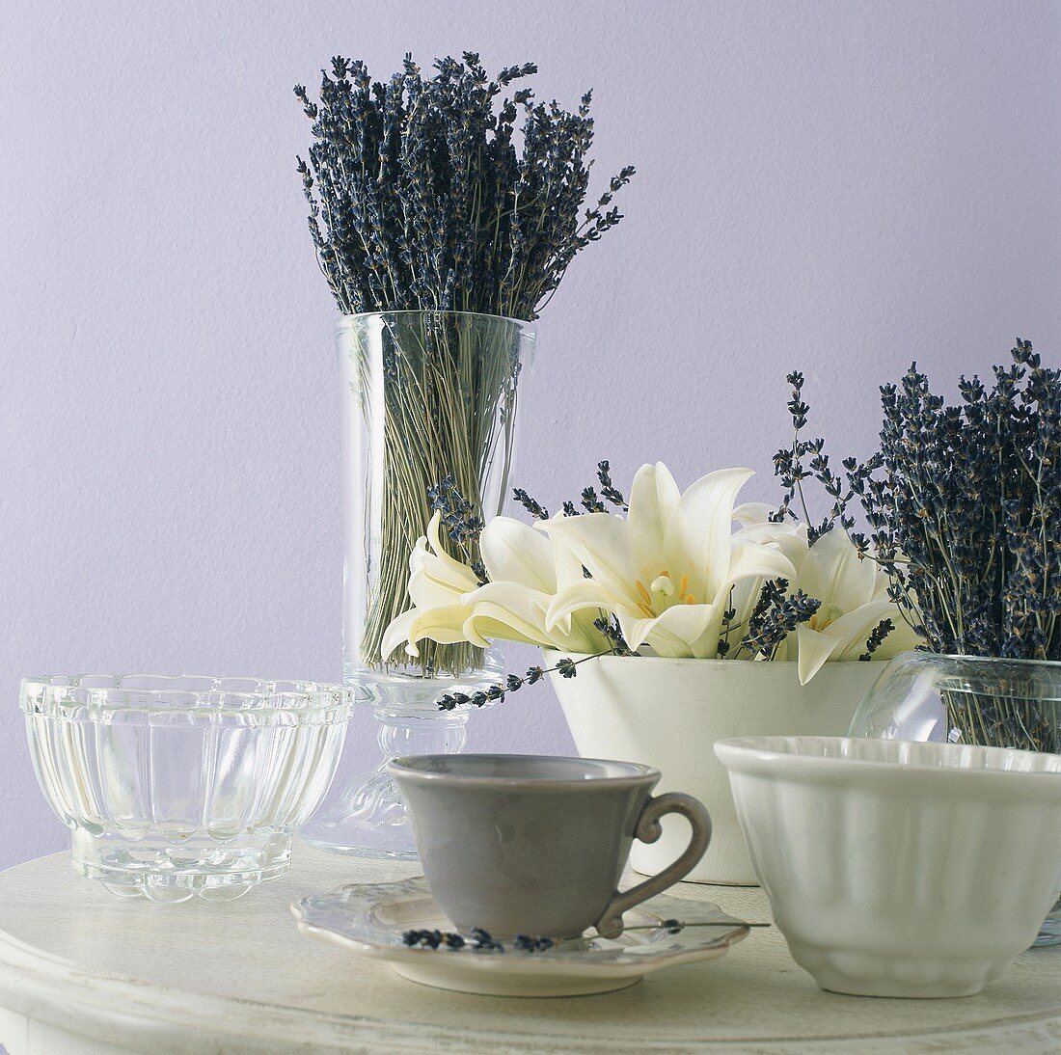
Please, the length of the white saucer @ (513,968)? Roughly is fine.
around 6 in

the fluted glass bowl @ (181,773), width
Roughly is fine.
I'd say 4 in.

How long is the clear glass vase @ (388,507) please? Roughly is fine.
Somewhere around 10 in.

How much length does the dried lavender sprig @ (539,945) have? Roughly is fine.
I'd guess 5 in.

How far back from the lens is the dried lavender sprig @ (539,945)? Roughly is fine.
Depth: 23 in.

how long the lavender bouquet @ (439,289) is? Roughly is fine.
I make the lavender bouquet @ (439,289) about 11 in.

